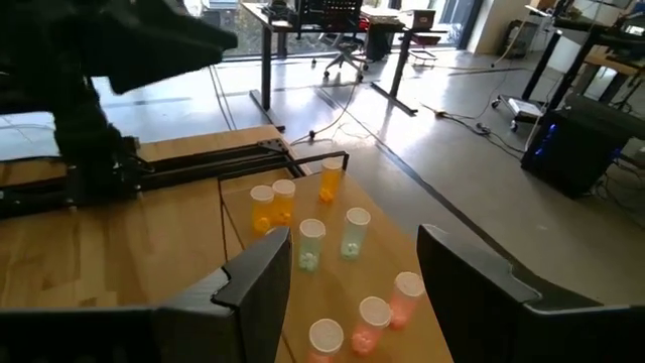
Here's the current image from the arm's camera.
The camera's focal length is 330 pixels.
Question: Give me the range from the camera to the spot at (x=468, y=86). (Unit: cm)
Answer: Roughly 391.7 centimetres.

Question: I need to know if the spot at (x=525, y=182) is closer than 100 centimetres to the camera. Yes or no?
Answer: No.

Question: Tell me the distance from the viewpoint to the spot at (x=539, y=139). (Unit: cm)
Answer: 246.4 centimetres from the camera.

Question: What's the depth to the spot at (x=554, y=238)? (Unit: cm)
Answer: Close to 197.1 centimetres.

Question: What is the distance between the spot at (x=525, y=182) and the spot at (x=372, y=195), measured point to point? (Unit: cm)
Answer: 124.8 centimetres

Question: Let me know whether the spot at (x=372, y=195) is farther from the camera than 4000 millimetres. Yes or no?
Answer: No.

